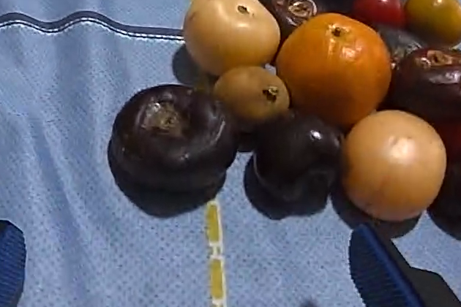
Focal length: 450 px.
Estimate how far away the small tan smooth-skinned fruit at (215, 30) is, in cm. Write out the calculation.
True size ≈ 3.9 cm
Endpoints: (184, 38), (273, 18)
Apparent size = √((273 − 184)² + (38 − 18)²) = 91 px
Depth = focal length × true size ÷ apparent size = 450 × 3.9 ÷ 91 = 19.3 cm
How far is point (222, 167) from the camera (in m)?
0.148
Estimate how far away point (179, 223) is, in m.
0.150
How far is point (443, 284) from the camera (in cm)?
8.0
